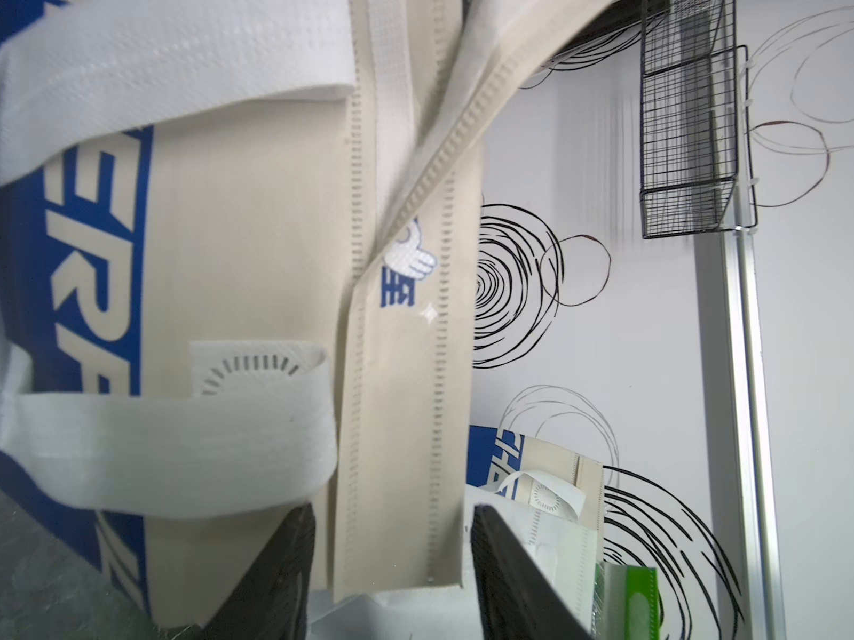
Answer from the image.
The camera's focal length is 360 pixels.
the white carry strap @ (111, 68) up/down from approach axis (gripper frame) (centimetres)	up: 10
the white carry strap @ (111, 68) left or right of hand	left
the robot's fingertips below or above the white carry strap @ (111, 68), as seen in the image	below
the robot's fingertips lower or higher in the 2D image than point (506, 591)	higher
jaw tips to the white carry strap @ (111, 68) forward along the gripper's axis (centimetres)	3
